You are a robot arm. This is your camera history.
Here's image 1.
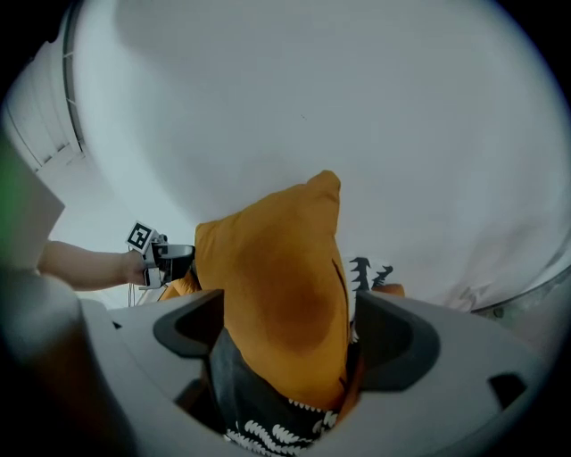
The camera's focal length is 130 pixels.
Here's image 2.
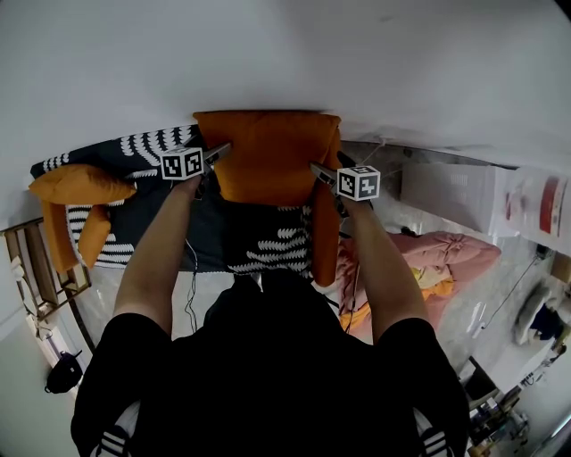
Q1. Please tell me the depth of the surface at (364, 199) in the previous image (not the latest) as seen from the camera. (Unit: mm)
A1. 149 mm.

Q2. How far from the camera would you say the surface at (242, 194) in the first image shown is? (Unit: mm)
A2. 216 mm.

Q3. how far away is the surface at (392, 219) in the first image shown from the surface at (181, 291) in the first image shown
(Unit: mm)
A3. 1053 mm.

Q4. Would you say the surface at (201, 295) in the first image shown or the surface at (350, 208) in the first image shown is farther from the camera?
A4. The surface at (350, 208) in the first image shown.

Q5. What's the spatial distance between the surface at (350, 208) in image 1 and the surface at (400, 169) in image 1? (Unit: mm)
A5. 75 mm.

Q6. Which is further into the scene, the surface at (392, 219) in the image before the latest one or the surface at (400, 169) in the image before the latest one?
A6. The surface at (392, 219) in the image before the latest one.

